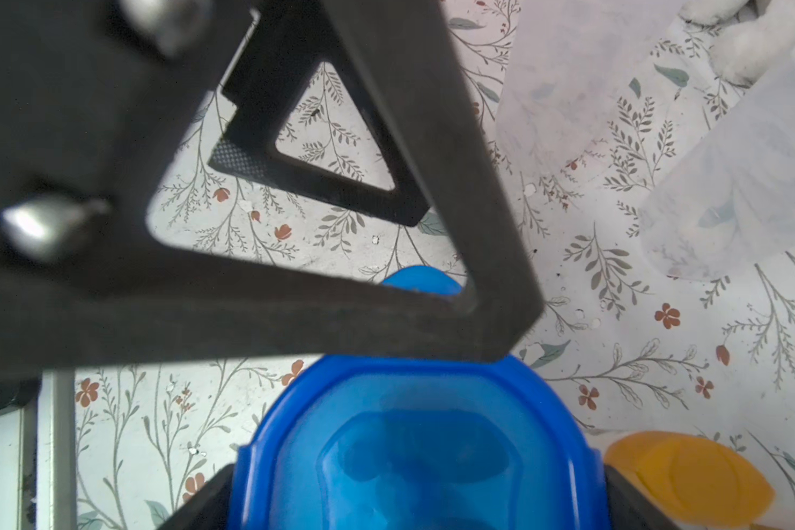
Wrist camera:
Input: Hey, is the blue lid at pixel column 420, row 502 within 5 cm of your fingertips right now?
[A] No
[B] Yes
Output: B
